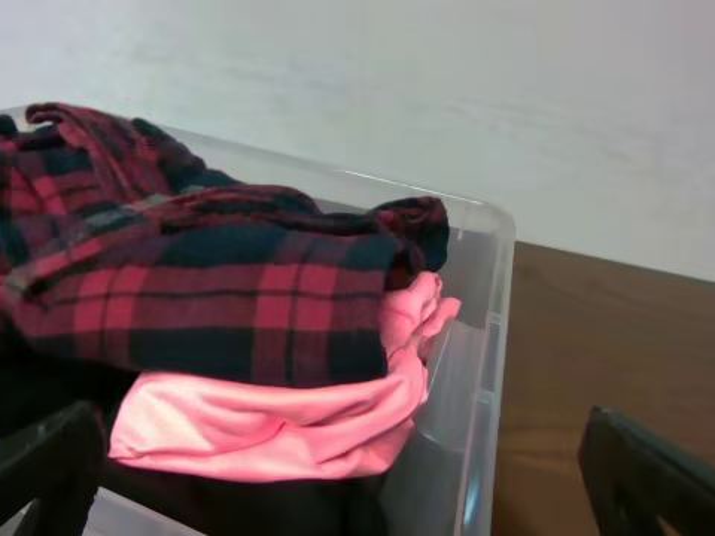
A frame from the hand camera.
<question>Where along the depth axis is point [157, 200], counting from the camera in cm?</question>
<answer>27.4 cm</answer>
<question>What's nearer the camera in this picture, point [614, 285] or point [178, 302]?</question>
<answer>Point [178, 302]</answer>
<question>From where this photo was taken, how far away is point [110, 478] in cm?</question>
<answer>18.2 cm</answer>
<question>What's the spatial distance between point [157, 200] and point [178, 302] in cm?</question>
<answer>11.3 cm</answer>
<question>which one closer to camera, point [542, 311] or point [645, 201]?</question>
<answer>Point [542, 311]</answer>
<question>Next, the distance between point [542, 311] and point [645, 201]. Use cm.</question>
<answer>20.6 cm</answer>
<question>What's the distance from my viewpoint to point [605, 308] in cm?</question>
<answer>49.8 cm</answer>
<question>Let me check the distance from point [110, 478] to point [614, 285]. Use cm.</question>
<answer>52.9 cm</answer>
